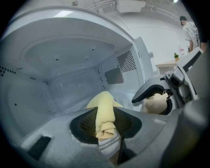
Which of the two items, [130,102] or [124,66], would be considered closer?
[130,102]

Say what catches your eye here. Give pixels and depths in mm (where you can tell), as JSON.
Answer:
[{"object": "glass turntable plate", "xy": [126, 99]}, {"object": "cloth", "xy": [105, 111], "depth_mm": 80}, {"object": "person", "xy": [190, 30]}]

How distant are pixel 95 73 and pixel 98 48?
7.61 inches

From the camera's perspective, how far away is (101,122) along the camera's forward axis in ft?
0.233

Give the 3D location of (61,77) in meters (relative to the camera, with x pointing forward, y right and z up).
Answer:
(0.200, -0.215, 0.026)

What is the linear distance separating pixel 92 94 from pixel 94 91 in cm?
2.6

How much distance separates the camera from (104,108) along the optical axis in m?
0.085

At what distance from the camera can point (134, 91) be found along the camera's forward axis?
0.172m

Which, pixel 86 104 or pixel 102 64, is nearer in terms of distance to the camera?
pixel 86 104

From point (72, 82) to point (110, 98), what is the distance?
23.2 centimetres

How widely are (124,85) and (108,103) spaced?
13.2cm

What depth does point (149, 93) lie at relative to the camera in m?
0.103

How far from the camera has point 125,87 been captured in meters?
0.198

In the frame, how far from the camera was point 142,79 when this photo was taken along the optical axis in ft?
0.457

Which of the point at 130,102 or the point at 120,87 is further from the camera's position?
the point at 120,87

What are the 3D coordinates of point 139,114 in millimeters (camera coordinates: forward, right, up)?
(50, 45, -40)

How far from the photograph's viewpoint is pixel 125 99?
0.158 meters

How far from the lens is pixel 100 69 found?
11.06 inches
